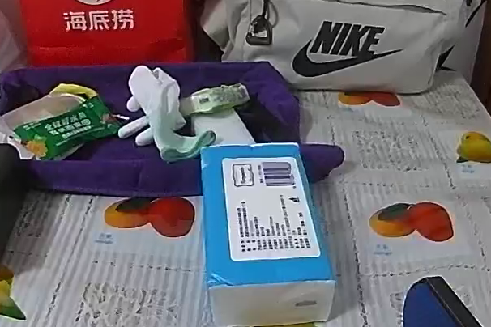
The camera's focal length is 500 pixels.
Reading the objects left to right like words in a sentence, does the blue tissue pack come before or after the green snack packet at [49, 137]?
after

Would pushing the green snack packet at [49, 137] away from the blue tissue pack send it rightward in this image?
no

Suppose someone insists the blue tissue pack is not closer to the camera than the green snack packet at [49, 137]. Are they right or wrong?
wrong

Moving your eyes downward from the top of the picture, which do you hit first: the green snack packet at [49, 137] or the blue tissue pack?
the green snack packet

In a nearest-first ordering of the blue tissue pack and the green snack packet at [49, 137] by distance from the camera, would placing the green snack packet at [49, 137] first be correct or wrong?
wrong

